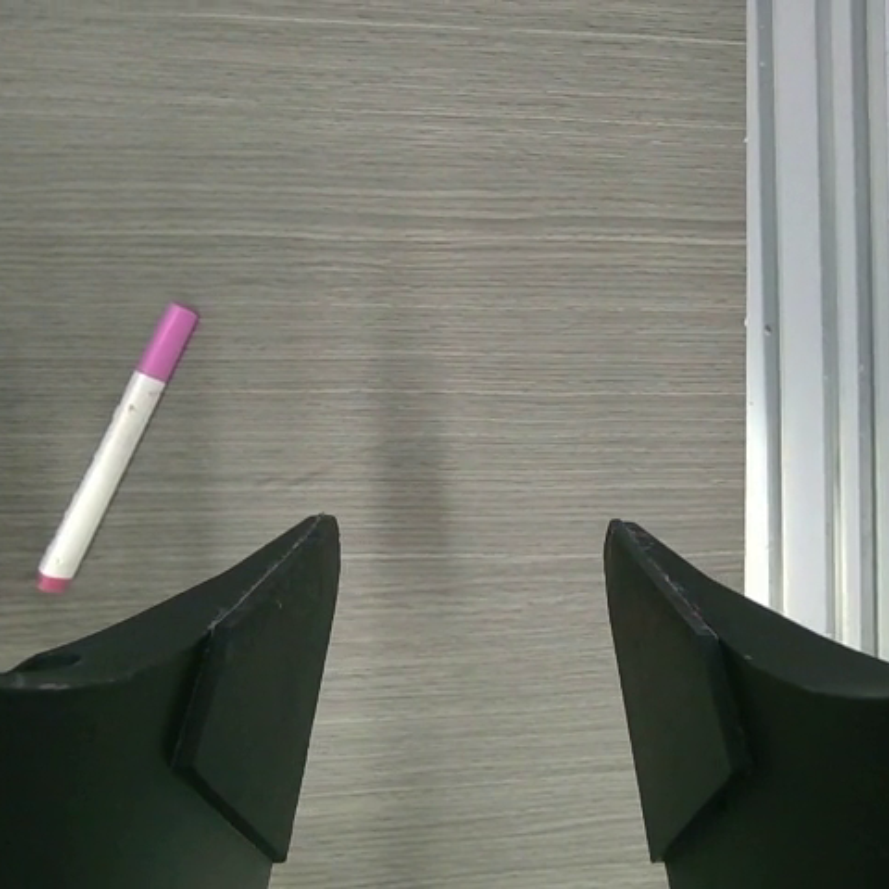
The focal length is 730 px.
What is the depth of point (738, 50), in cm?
32.0
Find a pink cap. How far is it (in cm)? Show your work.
Position in the image: (165, 350)
Opposite edges: (151, 377), (186, 307)
Apparent size = sqrt((186 - 151)**2 + (377 - 307)**2) = 78 px
True size ~ 3.1 cm
Distance = focal length * true size / apparent size = 730 * 3.1 / 78 = 29.0 cm
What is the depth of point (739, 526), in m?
0.319
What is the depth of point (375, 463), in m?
0.302
